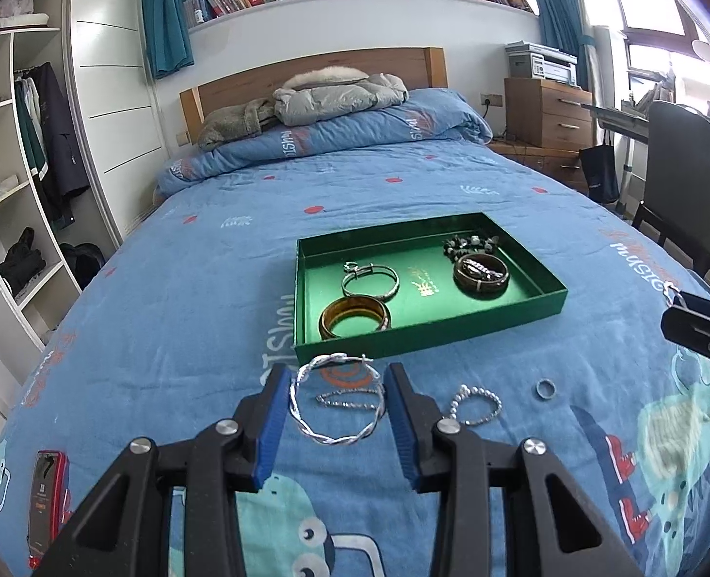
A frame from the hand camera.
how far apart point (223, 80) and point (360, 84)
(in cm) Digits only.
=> 82.8
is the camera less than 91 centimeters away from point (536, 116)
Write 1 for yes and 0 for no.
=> 0
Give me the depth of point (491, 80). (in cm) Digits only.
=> 143.4
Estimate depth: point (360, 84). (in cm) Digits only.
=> 112.5
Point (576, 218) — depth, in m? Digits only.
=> 0.480
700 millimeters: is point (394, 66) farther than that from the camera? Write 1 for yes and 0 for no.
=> 1
